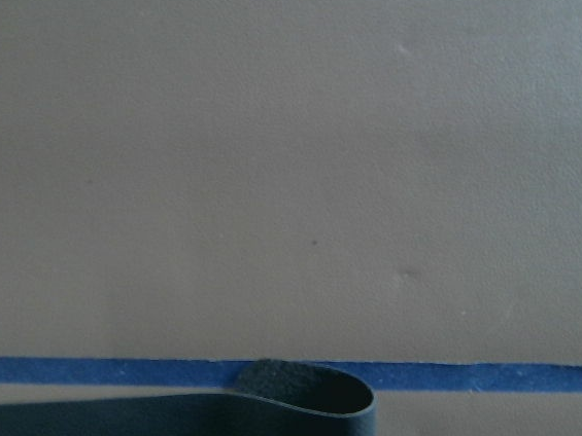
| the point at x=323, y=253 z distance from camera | 6.4in |
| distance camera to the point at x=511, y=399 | 6.3in |
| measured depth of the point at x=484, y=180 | 6.1in |
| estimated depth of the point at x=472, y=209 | 6.2in |
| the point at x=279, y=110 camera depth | 6.3in |
